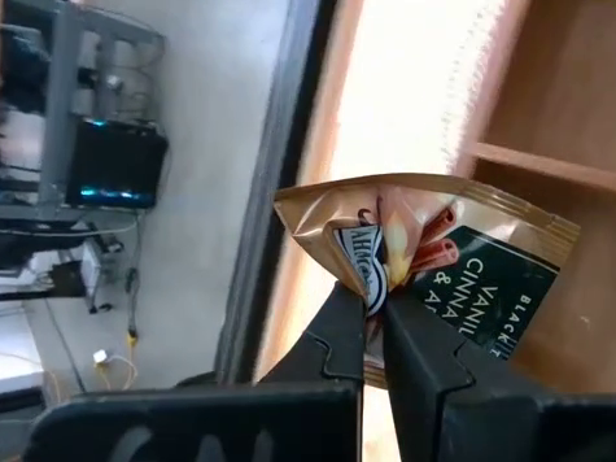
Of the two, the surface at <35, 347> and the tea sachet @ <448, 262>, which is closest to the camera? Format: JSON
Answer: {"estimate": "tea sachet @ <448, 262>"}
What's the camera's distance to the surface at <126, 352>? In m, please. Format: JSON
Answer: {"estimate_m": 3.02}
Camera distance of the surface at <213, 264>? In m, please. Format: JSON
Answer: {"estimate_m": 2.17}
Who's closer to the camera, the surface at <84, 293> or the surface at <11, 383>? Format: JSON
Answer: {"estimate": "surface at <84, 293>"}
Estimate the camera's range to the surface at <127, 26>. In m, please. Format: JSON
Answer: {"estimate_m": 2.69}
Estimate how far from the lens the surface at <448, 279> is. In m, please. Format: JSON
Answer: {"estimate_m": 0.10}
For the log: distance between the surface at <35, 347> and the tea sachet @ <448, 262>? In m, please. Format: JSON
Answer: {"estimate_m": 5.93}
